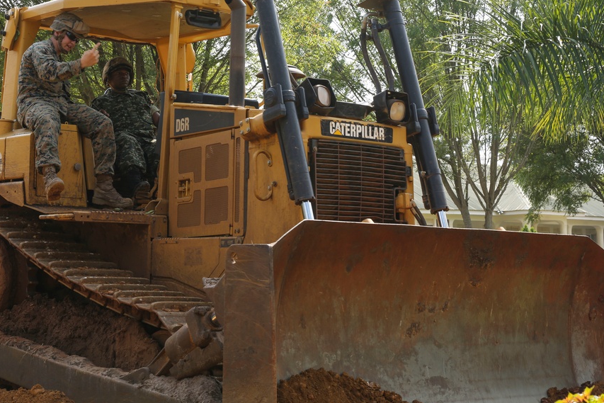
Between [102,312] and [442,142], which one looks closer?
[102,312]

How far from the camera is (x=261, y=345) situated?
403cm

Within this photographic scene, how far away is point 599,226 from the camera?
36755 millimetres

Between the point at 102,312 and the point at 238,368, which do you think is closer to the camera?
the point at 238,368

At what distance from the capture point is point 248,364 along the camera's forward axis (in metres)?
4.04

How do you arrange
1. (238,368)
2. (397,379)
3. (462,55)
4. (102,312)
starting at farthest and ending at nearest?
1. (462,55)
2. (102,312)
3. (397,379)
4. (238,368)

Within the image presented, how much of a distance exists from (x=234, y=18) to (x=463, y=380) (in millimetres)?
3155

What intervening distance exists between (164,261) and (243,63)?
5.43 feet

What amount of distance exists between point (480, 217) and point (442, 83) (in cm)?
2188

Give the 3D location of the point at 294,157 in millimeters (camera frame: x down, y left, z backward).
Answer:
(-287, 46, -5225)

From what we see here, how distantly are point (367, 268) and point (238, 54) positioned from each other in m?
2.22

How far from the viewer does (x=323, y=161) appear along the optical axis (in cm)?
564

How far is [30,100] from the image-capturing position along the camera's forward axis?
6.54 m

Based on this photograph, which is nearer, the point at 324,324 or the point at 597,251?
the point at 324,324

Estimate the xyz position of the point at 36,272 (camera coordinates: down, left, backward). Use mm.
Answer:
(570, 2137, -6410)

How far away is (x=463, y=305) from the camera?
5.32m

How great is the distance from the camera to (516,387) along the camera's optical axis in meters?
5.39

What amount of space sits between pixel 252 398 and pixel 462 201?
1776 centimetres

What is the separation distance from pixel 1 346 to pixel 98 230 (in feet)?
3.96

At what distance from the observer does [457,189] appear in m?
21.3

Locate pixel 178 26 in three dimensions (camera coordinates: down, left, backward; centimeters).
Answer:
(-145, 102, -660)

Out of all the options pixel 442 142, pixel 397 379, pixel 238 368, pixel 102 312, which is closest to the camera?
pixel 238 368

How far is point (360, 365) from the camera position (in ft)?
15.7
